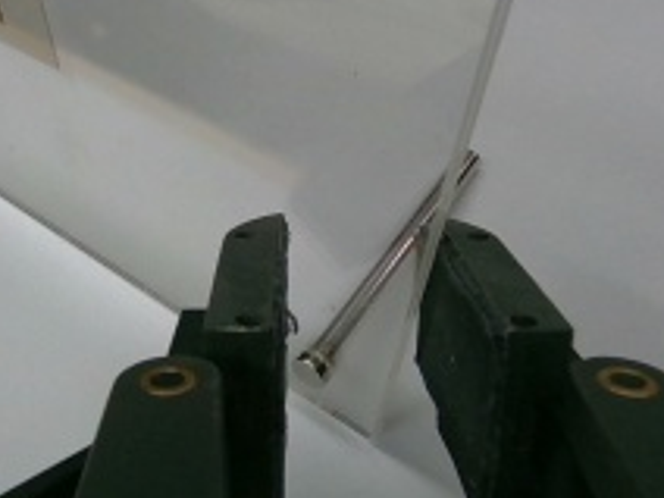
distance camera to the pane seen at (x=261, y=14) - 19 centimeters.
sensor-to-point (x=261, y=183) distance - 17 centimeters.
